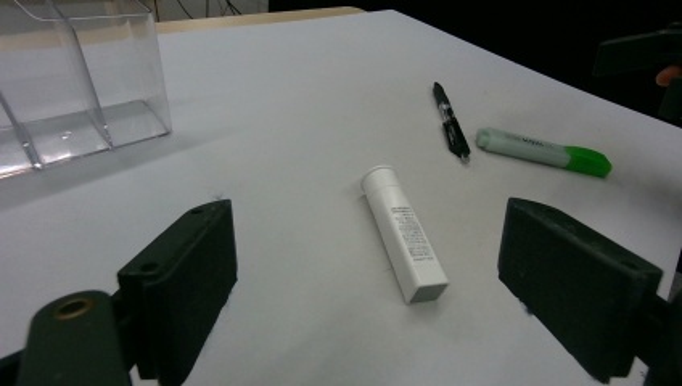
need distance the organizer seen at column 73, row 79 to the white tube seen at column 402, row 232
Options: 0.448 meters | 0.210 meters
=> 0.210 meters
Please report the distance between the lens and the organizer.
Options: 0.125 meters | 0.048 meters | 0.078 meters | 0.201 meters
=> 0.201 meters
Compared to 0.01 meters, is the white tube wider?
Options: Yes | No
=> Yes
